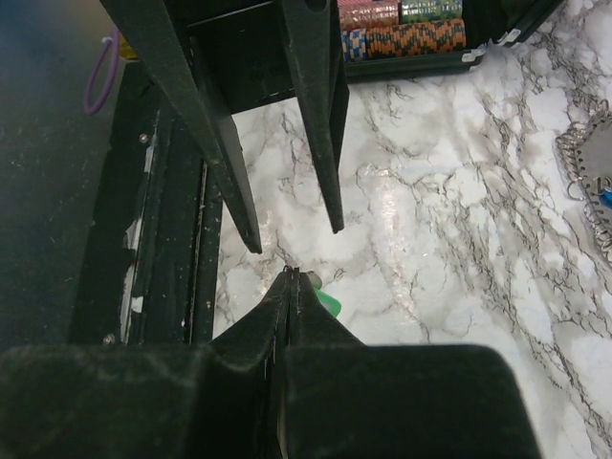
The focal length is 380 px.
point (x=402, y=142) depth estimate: 409 millimeters
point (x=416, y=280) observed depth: 349 millimeters
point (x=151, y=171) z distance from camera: 438 millimeters
